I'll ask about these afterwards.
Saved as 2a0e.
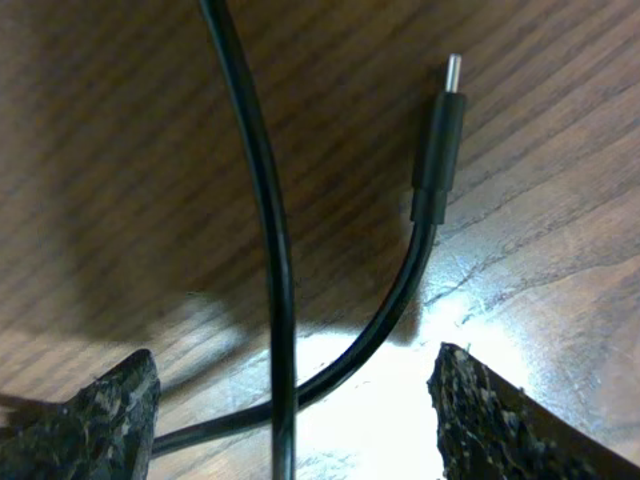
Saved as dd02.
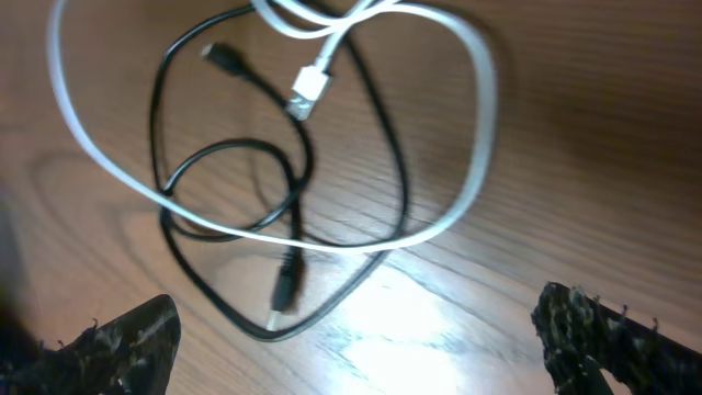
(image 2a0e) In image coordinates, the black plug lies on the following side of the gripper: right.
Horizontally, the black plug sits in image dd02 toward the left.
